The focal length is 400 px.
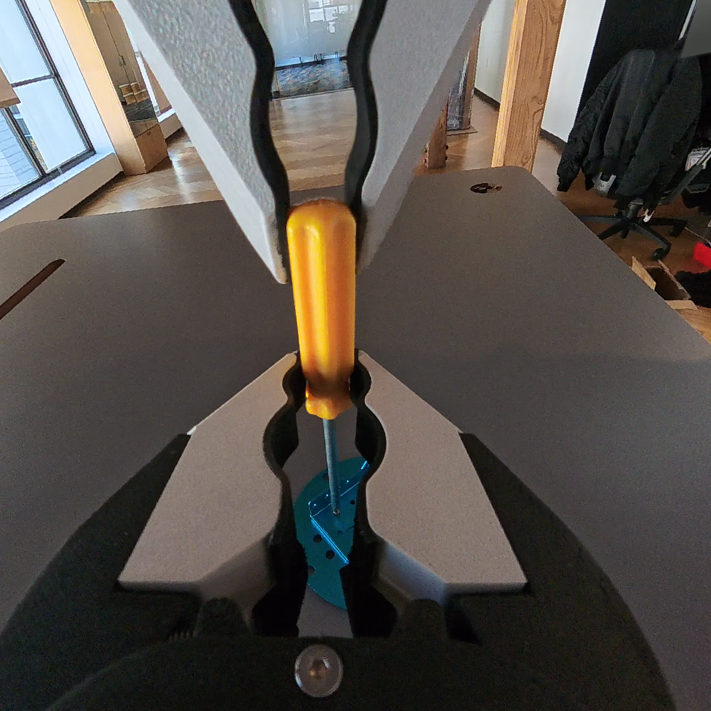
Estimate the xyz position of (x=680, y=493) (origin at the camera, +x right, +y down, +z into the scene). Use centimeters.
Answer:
(15.1, 6.6, 19.0)

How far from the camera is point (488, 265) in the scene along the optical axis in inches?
14.72

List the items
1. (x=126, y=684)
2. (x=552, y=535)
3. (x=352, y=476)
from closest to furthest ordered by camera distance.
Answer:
1. (x=126, y=684)
2. (x=552, y=535)
3. (x=352, y=476)

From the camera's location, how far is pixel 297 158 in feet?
15.21

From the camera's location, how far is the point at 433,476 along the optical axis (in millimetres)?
82

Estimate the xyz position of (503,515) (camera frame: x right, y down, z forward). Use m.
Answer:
(0.028, 0.030, 0.074)

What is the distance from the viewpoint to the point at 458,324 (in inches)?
12.14

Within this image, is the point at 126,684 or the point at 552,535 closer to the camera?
the point at 126,684

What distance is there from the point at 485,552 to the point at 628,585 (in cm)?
14.2

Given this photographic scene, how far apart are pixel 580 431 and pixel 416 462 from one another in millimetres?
176

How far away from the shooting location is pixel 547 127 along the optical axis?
4.61m

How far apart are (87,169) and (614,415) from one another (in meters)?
6.04

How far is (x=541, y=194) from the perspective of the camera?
492 millimetres

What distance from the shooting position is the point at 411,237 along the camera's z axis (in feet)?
1.43

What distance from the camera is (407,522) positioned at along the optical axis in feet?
0.23

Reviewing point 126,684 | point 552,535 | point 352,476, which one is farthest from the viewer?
point 352,476

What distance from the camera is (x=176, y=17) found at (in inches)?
2.88

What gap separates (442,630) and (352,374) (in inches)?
3.09

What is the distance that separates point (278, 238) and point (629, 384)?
0.782 ft

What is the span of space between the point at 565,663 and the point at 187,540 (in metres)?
0.06

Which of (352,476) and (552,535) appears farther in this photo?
(352,476)

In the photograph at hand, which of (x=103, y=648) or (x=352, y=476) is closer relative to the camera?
(x=103, y=648)

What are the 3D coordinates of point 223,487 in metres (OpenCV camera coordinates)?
(-0.027, 0.027, 0.077)
